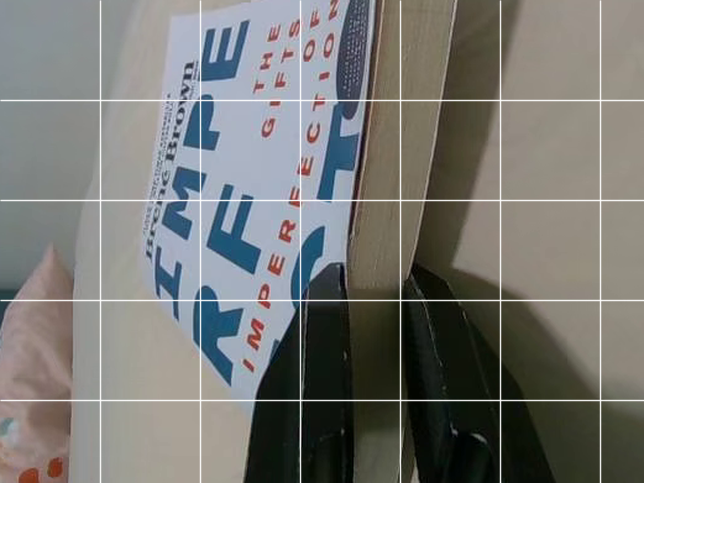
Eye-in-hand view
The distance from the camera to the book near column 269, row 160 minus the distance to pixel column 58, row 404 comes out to -26.2 inches.
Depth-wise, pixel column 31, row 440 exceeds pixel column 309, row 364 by 27.9 inches.
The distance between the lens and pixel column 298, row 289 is 4.7 inches.
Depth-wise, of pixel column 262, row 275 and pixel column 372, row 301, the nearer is pixel column 372, row 301.
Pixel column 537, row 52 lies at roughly 3.6 inches from the camera.
